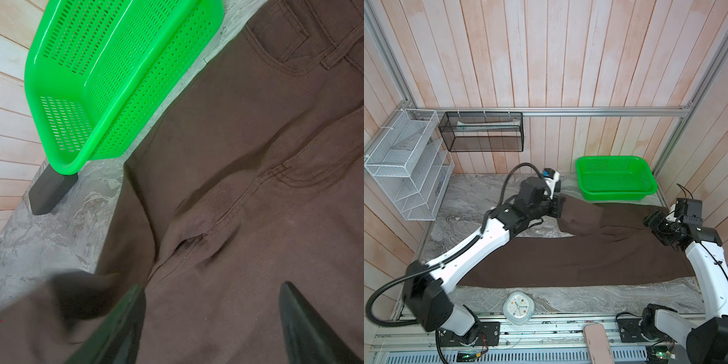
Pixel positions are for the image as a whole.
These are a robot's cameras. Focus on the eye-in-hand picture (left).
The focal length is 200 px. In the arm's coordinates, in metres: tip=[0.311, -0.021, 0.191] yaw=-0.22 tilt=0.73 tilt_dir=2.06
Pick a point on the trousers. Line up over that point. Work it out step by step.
Trousers: pixel (310, 188)
Going straight down, the gripper lands at: (273, 238)
Offset right in the image ≈ 0.037 m
Offset up in the image ≈ 0.047 m
Image right, in the arm's axes = (cos(yaw), sin(yaw)) = (cos(-0.22), sin(-0.22)) = (0.976, -0.218)
Image up, in the arm's axes = (-sin(yaw), cos(yaw)) = (0.218, 0.976)
Move = offset right × image right + offset up × image up = 0.037 × (0.976, -0.218) + 0.047 × (0.218, 0.976) = (0.046, 0.038) m
Target = tip + move = (0.311, -0.021) + (0.046, 0.038) = (0.357, 0.017) m
Distance to move = √(0.046² + 0.038²) = 0.060 m
Lined up already (within 0.02 m)? 0.060 ≥ 0.02, so no
